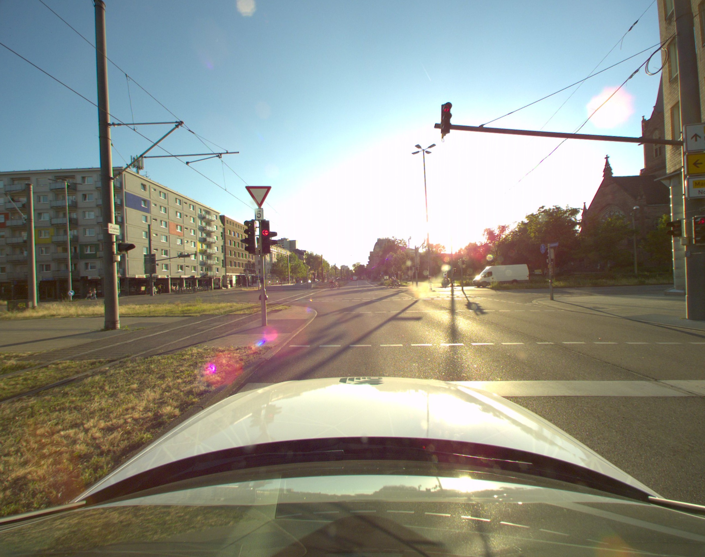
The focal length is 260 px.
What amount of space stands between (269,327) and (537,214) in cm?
4996

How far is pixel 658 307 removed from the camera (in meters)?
10.6

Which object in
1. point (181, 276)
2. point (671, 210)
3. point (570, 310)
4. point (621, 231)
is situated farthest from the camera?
point (671, 210)

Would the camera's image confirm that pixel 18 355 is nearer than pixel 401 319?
Yes

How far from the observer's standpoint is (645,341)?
6.02 m

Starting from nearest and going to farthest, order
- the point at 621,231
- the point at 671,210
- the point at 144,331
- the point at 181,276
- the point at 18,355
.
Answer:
1. the point at 18,355
2. the point at 144,331
3. the point at 621,231
4. the point at 181,276
5. the point at 671,210

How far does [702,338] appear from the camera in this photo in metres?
6.25

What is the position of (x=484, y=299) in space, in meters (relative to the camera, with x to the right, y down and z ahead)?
(8.47, 1.45, 17.54)

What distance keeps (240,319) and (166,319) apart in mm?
3239

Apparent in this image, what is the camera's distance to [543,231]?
4304 cm

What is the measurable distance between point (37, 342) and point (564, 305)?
66.3ft

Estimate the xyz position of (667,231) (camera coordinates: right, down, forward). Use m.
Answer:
(10.17, -1.49, 8.65)

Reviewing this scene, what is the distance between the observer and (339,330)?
776 cm

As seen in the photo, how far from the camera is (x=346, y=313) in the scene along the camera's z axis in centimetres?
1145

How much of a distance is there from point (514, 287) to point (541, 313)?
17284mm

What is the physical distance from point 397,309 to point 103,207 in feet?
38.5

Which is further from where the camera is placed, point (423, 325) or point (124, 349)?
point (423, 325)

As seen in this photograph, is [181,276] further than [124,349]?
Yes

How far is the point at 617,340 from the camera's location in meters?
6.09

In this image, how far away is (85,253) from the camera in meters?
43.3

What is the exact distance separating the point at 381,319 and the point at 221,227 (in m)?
76.2

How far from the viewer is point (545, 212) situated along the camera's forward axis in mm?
42856

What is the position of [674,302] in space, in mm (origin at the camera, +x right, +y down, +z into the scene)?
(13959, 1118, 11632)
